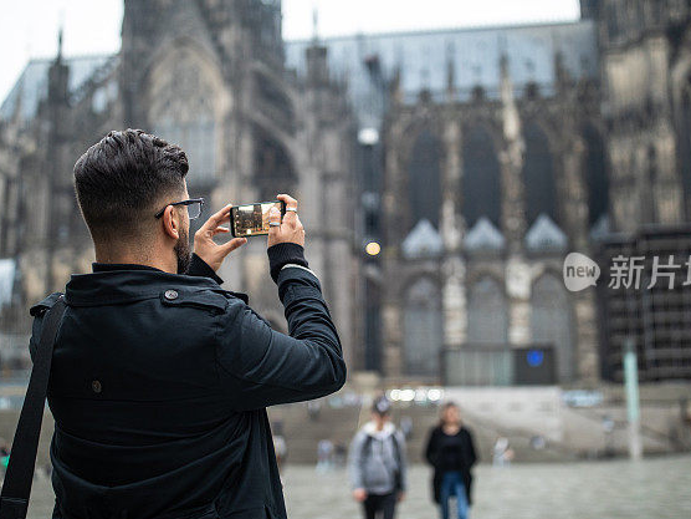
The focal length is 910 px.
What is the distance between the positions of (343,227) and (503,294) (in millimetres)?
8464

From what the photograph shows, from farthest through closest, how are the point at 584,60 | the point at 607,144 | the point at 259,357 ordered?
the point at 584,60 → the point at 607,144 → the point at 259,357

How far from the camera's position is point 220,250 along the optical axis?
6.41ft

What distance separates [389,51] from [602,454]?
26.3 m

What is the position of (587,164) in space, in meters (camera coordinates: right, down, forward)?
(10.64, -4.16, 40.11)

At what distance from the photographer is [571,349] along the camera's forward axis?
37.6 m

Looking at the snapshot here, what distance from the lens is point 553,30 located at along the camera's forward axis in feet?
153

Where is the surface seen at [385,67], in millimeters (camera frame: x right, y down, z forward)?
(2047, -9707, 46240)

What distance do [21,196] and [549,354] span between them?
82.5ft

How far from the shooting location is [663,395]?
2986cm

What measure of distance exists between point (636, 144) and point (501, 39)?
1407 centimetres

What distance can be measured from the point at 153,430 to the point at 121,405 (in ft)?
0.24

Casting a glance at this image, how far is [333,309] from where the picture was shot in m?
33.3

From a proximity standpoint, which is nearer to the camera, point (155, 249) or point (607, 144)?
point (155, 249)

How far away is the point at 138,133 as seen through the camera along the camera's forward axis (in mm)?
1758

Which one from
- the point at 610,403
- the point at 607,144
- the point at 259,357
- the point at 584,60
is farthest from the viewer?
the point at 584,60

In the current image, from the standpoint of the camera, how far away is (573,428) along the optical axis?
91.8 ft

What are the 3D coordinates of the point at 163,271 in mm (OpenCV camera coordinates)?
(-349, 24, 1740)

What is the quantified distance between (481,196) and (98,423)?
40.0m

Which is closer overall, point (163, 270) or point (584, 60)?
point (163, 270)

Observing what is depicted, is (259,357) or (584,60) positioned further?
(584,60)

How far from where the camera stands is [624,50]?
36320 mm

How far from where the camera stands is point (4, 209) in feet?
135
